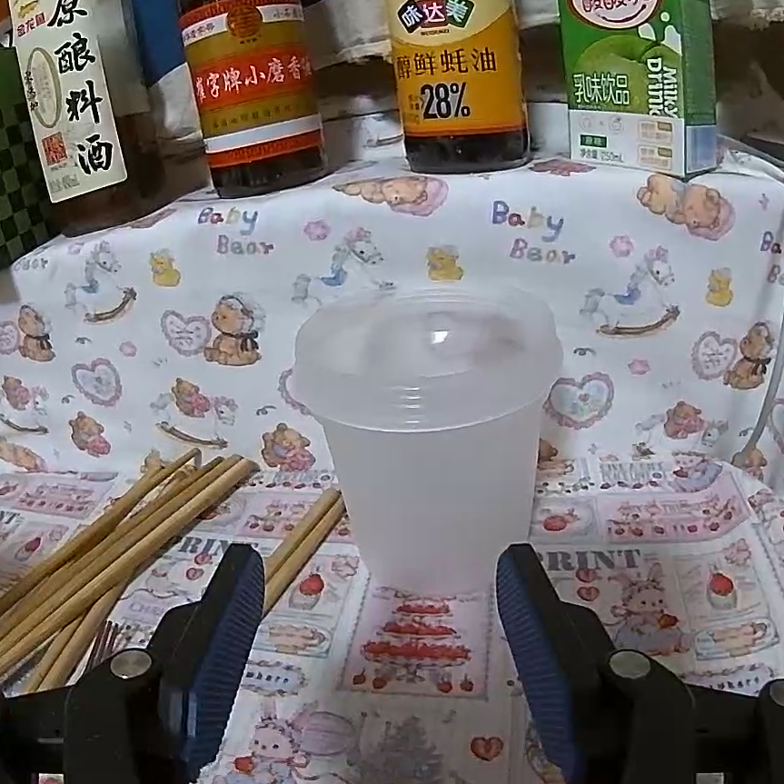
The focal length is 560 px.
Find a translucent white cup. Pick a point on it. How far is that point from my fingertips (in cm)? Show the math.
Where the fingertips would meet: at (386, 565), depth: about 12.9 cm
Translucent white cup: at (429, 387), depth: about 16.5 cm
Forward = object depth - fingertip depth = 16.5 - 12.9 = 3.6 cm
Right of the fingertips: about 1.3 cm
Down from the fingertips: about -4.4 cm
Distance = sqrt(forward^2 + right^2 + down^2) = sqrt(3.6^2 + 1.3^2 + (-4.4)^2) = 5.8 cm
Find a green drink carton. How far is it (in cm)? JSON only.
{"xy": [631, 5], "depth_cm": 17.4}
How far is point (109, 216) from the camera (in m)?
0.268
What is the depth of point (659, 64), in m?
0.180
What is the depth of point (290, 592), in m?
0.229
